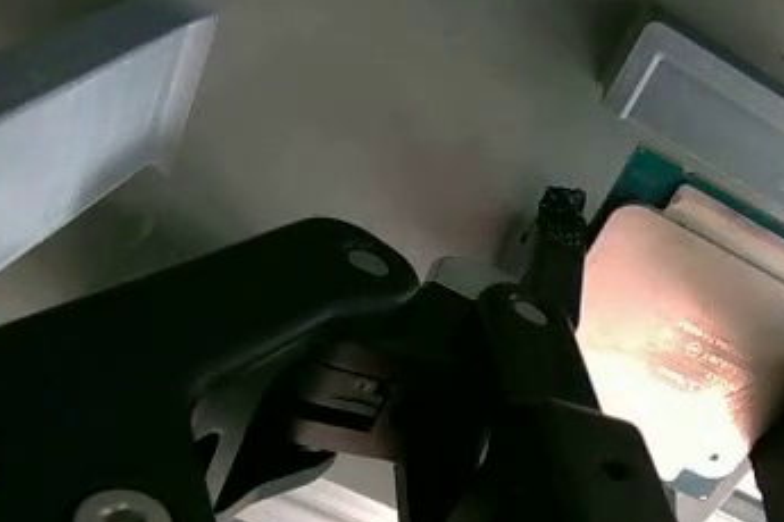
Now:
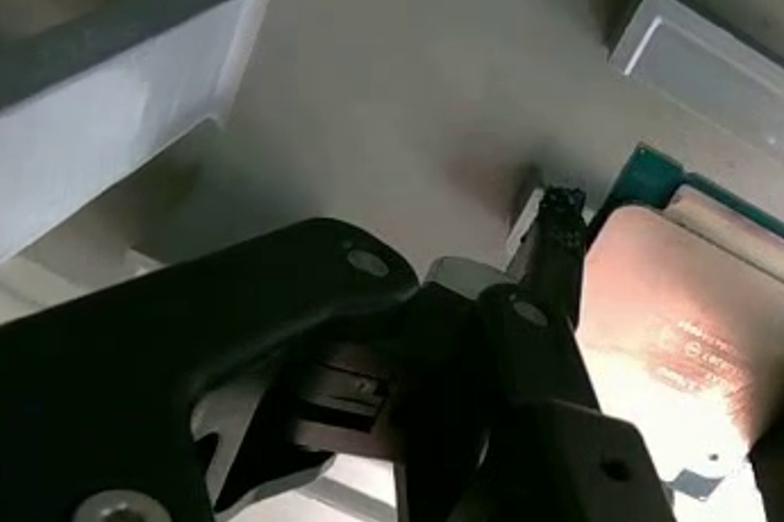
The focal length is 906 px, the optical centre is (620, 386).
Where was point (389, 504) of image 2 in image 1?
out of view
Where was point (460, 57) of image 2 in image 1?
[434, 95]
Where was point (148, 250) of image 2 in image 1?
hidden
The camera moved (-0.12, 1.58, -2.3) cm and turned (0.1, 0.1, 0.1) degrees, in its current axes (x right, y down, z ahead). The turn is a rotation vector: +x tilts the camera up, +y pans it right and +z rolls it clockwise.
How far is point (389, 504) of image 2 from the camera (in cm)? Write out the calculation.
Match in image 1: out of view, so can't triangulate
Estimated depth: about 27.4 cm
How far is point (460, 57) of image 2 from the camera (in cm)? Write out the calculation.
Match in image 1: (434, 95)
Lens distortion: small
With the camera's turn undone = (434, 95) rotated by (-0.1, -0.1, -0.1) degrees = (432, 97)
Disparity in y = 97 - 57 = 40 px
Pixels from centre = 97 - 386 = -289 px
Depth = (focal length * move down - pixels from centre * move ahead) / disparity = (906 * 1.58 - (-289) * (-2.3)) / 40 = (1431.48 - 664.7) / 40 = 766.78 / 40 = 19.2 cm
